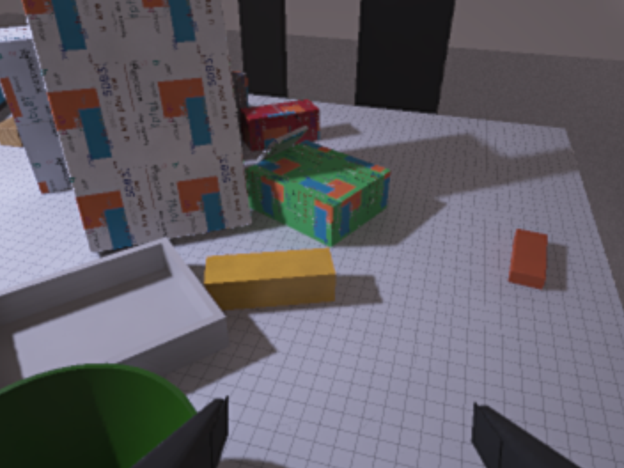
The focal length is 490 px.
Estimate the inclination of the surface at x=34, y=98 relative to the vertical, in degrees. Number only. 0
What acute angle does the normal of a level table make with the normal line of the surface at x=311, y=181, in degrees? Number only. 0
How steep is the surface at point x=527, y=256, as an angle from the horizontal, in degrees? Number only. 0
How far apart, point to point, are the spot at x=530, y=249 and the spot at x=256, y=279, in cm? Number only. 21.0
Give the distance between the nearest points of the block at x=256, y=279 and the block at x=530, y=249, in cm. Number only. 12.9
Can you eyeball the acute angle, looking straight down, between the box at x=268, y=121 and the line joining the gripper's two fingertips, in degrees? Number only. 24
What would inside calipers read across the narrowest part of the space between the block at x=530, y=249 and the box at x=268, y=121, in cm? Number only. 24.9
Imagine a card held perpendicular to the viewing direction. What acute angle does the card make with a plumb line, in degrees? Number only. 34
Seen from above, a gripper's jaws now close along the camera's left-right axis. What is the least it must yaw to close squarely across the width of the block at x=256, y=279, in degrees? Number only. 83
